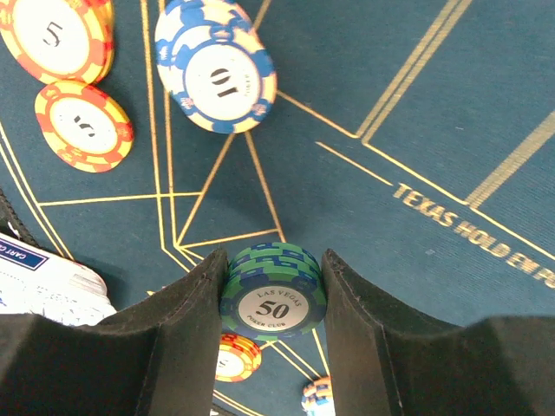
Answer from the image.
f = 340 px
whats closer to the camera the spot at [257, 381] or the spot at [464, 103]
spot at [464, 103]

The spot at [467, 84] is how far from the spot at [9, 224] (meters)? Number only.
0.254

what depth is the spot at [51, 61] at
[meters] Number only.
0.131

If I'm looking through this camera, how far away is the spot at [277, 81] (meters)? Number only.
0.140

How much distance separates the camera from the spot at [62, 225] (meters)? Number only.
0.191

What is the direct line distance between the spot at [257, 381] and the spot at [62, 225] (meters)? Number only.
0.171

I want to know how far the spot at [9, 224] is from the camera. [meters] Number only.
0.202

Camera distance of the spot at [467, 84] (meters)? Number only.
0.134

